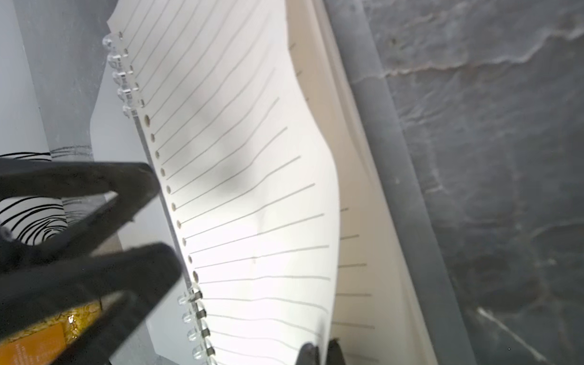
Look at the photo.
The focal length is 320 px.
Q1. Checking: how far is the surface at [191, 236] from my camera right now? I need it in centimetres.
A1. 17.3

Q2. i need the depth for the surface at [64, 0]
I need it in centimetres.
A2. 30.0

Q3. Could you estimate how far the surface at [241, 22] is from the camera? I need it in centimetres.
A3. 10.4

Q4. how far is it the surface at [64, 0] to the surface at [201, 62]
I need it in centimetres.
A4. 26.1

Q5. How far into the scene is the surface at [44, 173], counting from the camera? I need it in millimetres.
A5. 116

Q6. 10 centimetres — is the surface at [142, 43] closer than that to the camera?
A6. no

